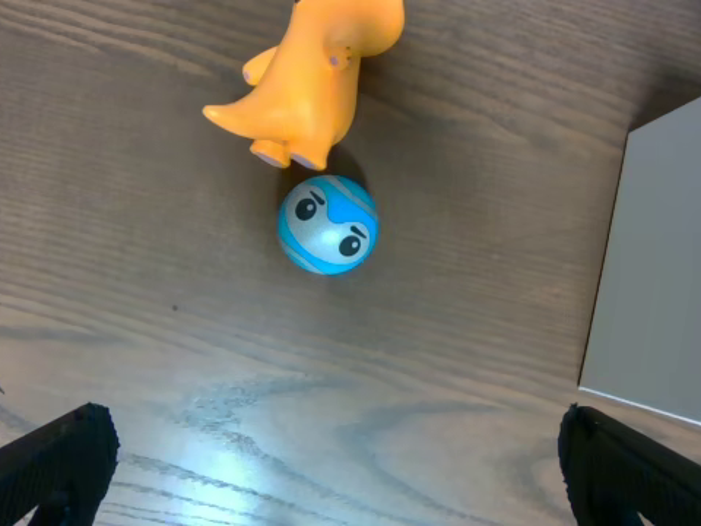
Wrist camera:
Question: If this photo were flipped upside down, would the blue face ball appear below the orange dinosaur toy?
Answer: No.

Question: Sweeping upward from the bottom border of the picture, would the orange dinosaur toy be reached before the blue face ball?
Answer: No.

